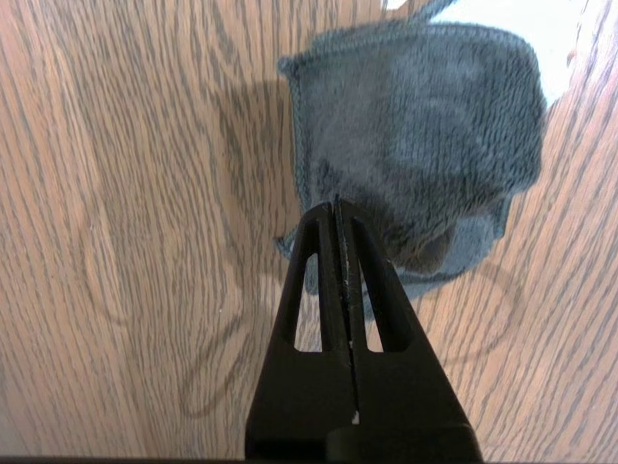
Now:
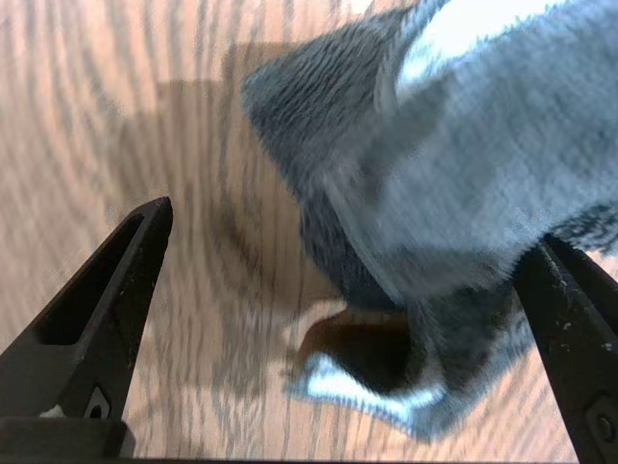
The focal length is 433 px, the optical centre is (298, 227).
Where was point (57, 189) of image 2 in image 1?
[188, 108]
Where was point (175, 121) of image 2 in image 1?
[274, 55]
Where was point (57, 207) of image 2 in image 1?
[188, 122]
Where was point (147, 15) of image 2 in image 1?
out of view
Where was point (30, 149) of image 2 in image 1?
[173, 78]
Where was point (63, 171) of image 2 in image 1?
[194, 94]
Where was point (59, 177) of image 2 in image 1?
[191, 98]
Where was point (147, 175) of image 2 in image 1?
[252, 96]
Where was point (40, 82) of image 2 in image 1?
[183, 28]
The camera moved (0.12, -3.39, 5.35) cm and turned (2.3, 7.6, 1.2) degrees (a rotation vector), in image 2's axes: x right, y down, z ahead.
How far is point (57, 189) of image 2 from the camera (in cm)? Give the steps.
Same point in image 1: (188, 108)
Lens distortion: small
Without the rotation = (188, 108) rotated by (-2.3, -7.6, -1.2) degrees = (123, 125)
Parallax in x = 123 - 57 = 66 px
Pixels from centre = 123 - 298 = -175 px
Depth = (focal length * move right - pixels from centre * move ahead) / parallax = (433 * 0.12 - (-175) * 5.35) / 66 = (51.96 - (-936.25)) / 66 = 988.21 / 66 = 15.0 cm
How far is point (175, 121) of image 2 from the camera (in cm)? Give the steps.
Same point in image 1: (274, 55)
Lens distortion: small
Without the rotation = (274, 55) rotated by (-2.3, -7.6, -1.2) degrees = (213, 73)
Parallax in y = 73 - 121 = -48 px
Pixels from centre = 73 - 227 = -154 px
Depth = (focal length * move down - pixels from centre * move ahead) / parallax = (433 * (-3.39) - (-154) * 5.35) / (-48) = (-1467.87 - (-823.9)) / (-48) = -643.97 / (-48) = 13.4 cm
